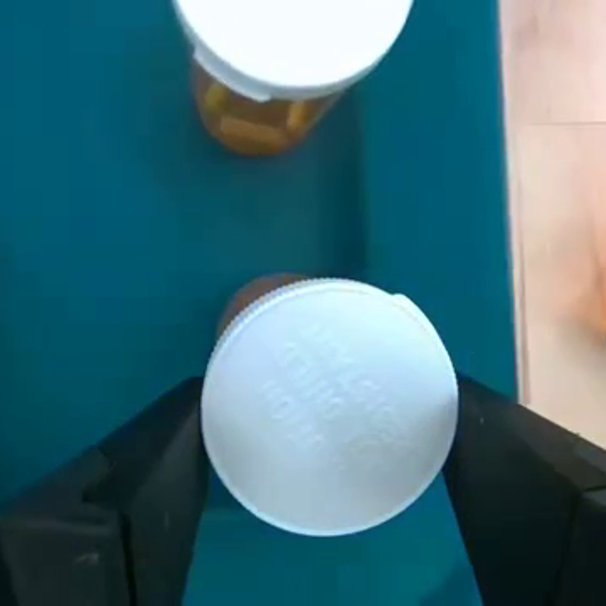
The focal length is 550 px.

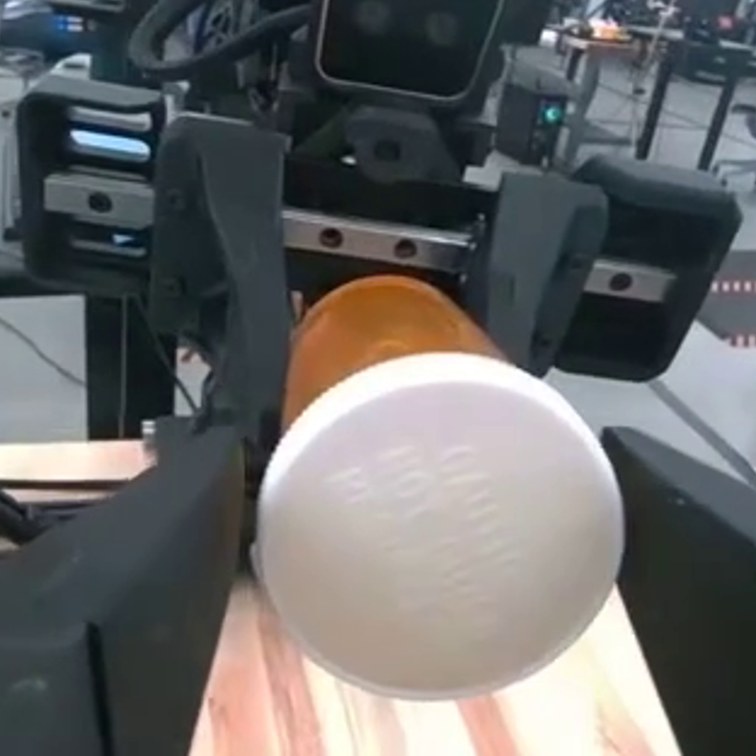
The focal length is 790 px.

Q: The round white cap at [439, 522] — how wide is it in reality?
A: approximately 4.4 centimeters
